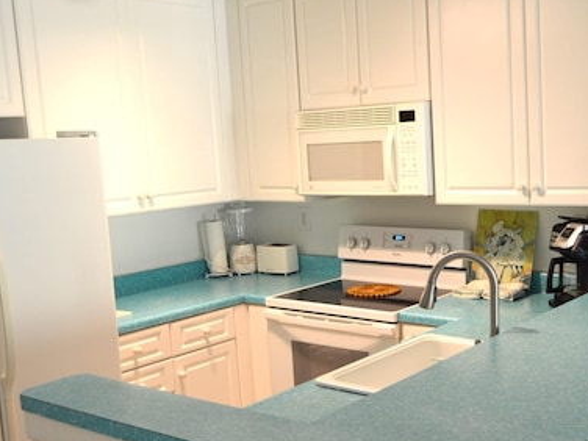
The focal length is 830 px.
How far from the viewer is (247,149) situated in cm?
403

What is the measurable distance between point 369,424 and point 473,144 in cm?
197

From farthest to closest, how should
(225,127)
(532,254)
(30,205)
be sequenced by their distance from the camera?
(225,127) > (532,254) > (30,205)

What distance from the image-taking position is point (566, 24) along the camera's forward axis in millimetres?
2932

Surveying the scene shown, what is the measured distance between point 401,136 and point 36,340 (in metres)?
1.59

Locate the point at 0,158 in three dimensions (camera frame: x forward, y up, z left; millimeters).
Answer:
(2824, 200, 956)

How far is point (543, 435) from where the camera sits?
4.42ft

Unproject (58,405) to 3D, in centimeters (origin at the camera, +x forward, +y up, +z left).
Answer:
(166, -37, 46)

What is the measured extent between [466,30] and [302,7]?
839 mm

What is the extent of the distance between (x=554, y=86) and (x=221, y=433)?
210cm

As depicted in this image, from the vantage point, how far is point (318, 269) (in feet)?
13.7

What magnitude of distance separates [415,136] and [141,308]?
4.53 ft

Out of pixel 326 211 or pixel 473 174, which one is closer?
pixel 473 174

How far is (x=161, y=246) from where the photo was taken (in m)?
4.16

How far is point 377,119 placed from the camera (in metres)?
3.46

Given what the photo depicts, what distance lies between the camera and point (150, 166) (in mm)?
3714

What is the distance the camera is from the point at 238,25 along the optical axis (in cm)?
398

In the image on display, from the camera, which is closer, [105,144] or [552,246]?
[552,246]

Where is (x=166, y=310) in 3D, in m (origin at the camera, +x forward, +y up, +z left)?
(3.54, -0.38, 0.53)

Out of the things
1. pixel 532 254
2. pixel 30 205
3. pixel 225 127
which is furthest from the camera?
pixel 225 127

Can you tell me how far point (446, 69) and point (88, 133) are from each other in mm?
1408

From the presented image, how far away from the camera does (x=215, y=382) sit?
3.69m
